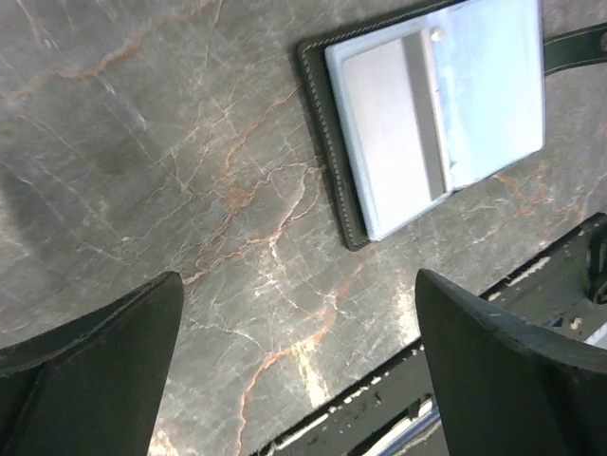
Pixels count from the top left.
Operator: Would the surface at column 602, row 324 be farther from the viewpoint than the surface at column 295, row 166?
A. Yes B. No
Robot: A
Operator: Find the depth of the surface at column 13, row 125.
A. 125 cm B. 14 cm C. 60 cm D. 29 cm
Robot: B
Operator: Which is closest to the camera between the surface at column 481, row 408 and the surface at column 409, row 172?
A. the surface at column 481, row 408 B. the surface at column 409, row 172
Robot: A
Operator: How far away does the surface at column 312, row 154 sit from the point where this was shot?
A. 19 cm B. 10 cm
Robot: A
